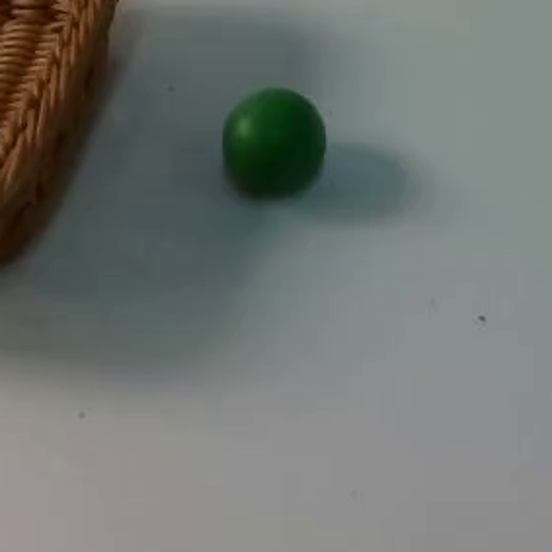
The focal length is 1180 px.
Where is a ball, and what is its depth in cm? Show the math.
Location: (276, 141)
Endpoints: (274, 88), (274, 199)
Apparent size = 199 - 88 = 111 px
Physical size ~ 4.7 cm
Distance from the camera = focal length * physical size / apparent size = 1180 * 4.7 / 111 = 50.0 cm
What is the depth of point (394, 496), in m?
0.418
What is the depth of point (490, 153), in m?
0.521
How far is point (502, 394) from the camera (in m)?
0.442
